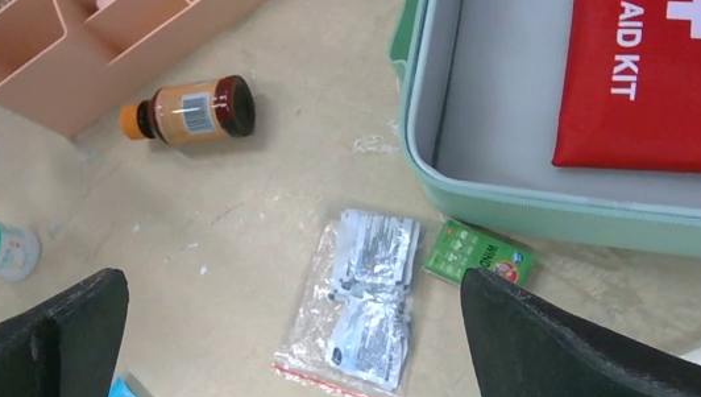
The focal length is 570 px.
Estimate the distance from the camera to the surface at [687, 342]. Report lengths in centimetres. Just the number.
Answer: 32.3
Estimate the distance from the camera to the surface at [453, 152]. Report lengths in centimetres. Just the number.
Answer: 37.7
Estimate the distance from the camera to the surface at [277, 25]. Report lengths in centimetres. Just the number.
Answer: 45.1
